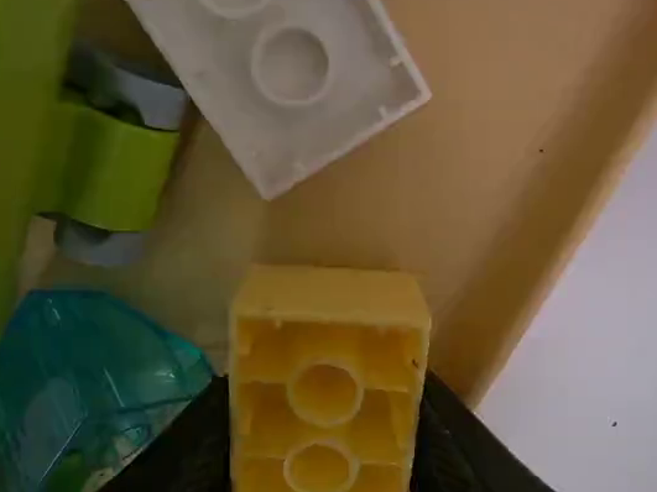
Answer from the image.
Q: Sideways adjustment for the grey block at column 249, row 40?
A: 1.2cm to the left
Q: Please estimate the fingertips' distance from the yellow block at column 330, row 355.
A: ~2.3cm
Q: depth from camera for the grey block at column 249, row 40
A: ~7.5cm
